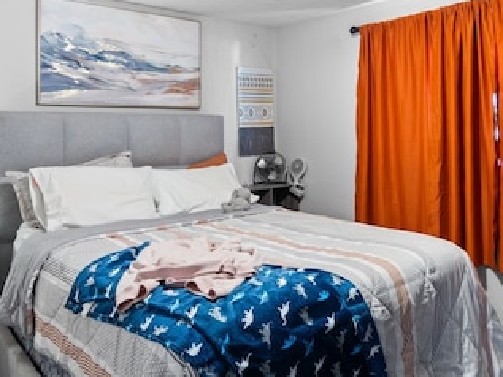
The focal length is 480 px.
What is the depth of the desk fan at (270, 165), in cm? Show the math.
Edge pixels: (254, 167), (287, 167)
True span ≈ 30.1 cm
Span in the image = 287 - 254 = 33 px
Depth = focal length × true span / span in the image = 480 × 30.1 / 33 = 437.8 cm
